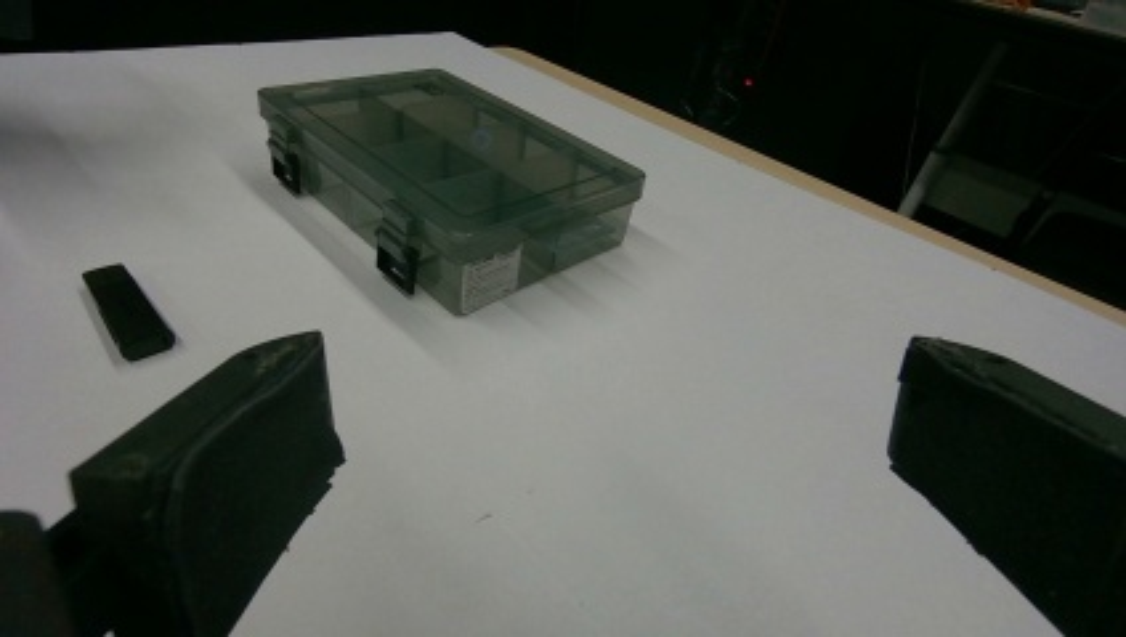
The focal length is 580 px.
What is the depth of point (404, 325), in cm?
26.5
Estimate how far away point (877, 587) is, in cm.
19.5
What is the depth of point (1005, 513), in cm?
7.2
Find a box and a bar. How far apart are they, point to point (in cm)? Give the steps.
Box: pixel (442, 165), depth ≈ 33.5 cm
Bar: pixel (126, 311), depth ≈ 23.2 cm
Offset across the image ≈ 13.7 cm
Depth offset = 33.5 − 23.2 = 10.3 cm
Straight-line distance = √(offset across the image² + depth offset²) = √(13.7² + 10.3²) = 17.1 cm
